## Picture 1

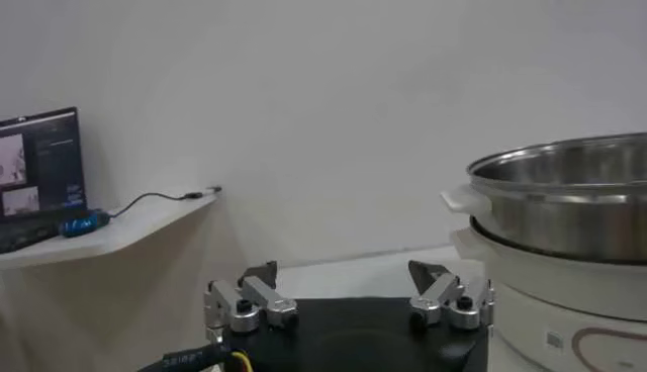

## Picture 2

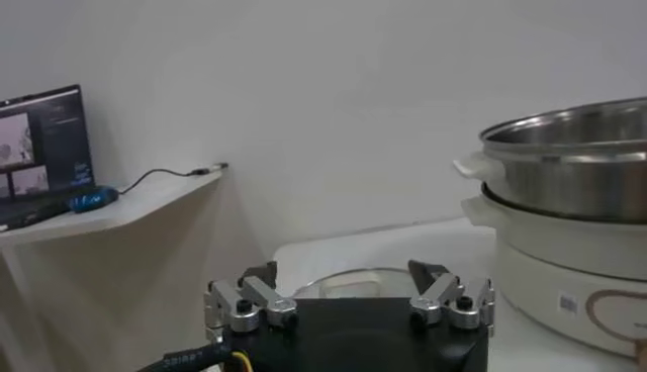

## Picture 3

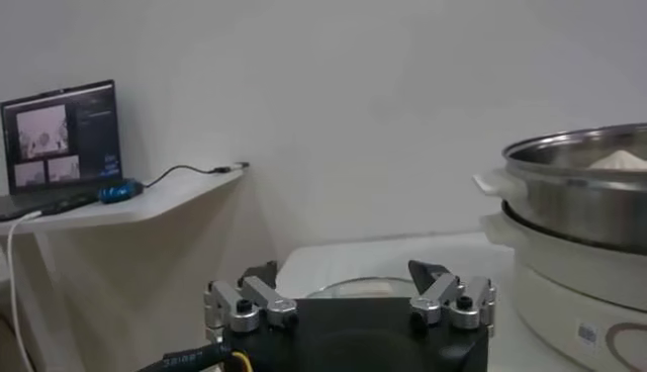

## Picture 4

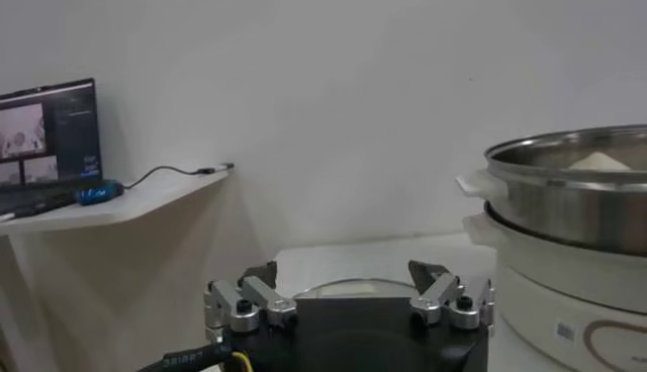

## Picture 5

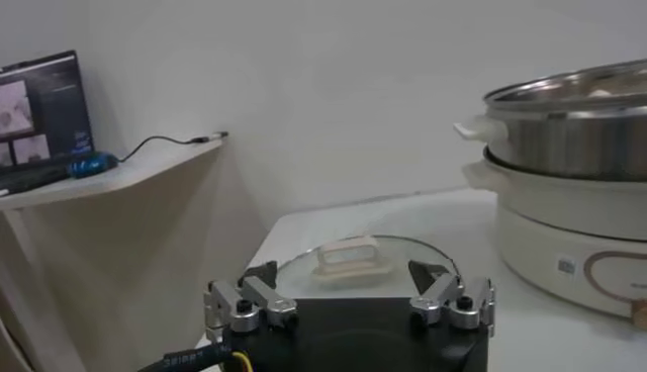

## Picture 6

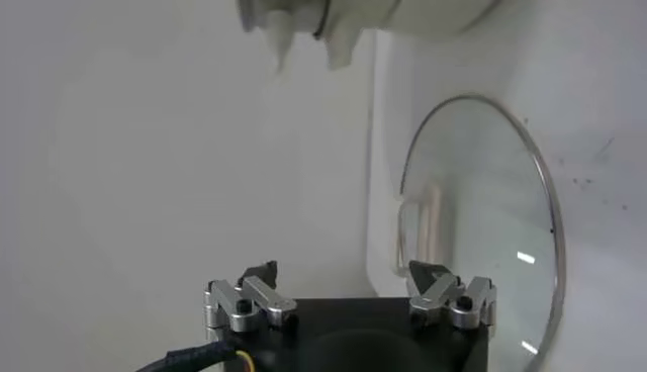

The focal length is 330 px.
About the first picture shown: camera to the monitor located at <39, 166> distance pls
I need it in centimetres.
77.2 cm
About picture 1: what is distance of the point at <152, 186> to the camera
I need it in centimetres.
80.3 cm
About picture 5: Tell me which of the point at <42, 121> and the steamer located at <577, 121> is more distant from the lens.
the point at <42, 121>
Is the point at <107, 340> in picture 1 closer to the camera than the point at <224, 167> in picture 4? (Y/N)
N
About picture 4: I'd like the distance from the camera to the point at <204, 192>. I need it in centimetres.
80.9 cm
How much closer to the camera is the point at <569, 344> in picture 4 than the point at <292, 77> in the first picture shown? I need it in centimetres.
39.8 cm
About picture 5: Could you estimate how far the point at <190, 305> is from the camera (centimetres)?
92.5 cm
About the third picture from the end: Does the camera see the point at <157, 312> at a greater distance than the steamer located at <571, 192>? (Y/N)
Y
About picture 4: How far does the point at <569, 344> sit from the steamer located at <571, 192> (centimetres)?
15.7 cm
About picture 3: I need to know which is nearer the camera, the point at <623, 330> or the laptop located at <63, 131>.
the point at <623, 330>
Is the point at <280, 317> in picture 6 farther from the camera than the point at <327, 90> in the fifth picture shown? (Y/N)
N
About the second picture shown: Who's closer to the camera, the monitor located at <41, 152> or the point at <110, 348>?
the monitor located at <41, 152>
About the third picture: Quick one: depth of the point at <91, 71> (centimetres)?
82.4 cm
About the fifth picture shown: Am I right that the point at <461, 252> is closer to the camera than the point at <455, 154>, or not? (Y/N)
Y
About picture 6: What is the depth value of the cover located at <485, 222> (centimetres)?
30.3 cm
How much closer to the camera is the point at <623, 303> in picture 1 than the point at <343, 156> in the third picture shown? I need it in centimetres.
46.0 cm
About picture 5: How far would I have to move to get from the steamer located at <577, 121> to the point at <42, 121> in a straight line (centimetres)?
101.1 cm
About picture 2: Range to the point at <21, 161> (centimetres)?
78.5 cm
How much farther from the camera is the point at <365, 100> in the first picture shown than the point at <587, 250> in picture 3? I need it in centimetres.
41.3 cm
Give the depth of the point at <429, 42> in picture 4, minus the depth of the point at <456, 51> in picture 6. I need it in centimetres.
32.2 cm
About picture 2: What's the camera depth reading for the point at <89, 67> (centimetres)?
77.1 cm
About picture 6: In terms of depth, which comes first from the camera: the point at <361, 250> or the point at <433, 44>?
the point at <433, 44>
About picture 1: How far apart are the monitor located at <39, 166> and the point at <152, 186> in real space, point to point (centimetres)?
25.6 cm
